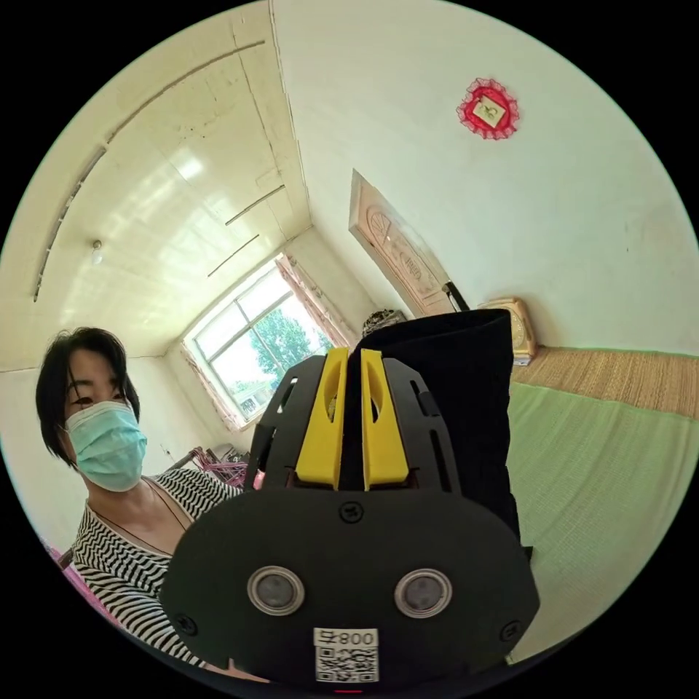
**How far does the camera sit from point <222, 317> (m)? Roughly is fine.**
Roughly 3.66 meters.

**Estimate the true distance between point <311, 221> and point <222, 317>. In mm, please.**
2572 millimeters or so.

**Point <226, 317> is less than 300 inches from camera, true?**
yes

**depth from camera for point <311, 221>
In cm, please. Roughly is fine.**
Roughly 336 centimeters from the viewpoint.

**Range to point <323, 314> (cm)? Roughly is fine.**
Point <323, 314> sits about 353 centimeters away.

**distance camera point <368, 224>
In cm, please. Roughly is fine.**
Close to 199 centimeters.

